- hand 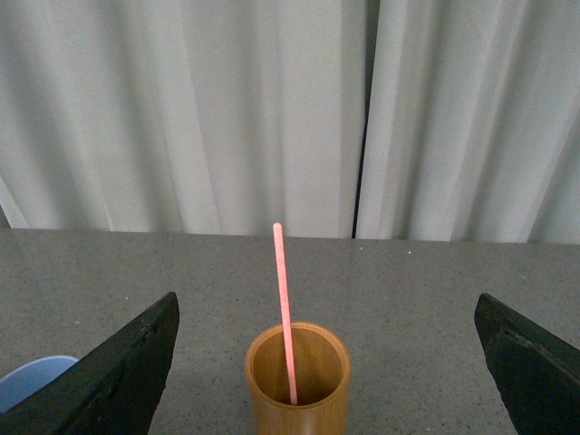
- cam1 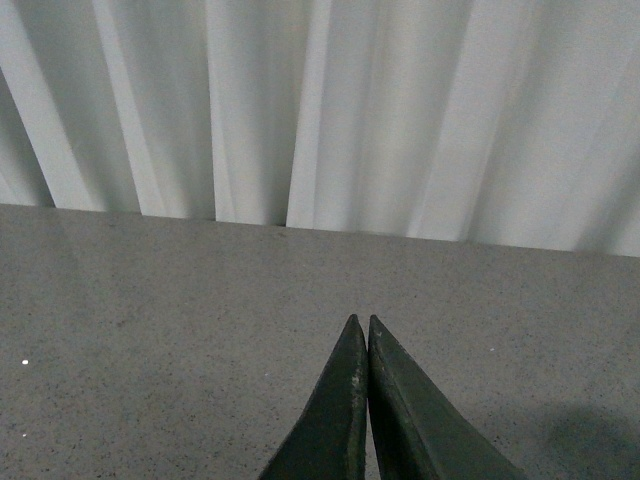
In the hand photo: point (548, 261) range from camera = 58.9cm.
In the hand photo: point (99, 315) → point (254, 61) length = 42.8cm.
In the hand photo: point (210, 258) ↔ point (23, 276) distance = 29.8cm.
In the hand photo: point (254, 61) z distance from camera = 53.8cm.
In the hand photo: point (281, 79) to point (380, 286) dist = 34.0cm.
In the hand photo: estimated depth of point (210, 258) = 60.6cm.
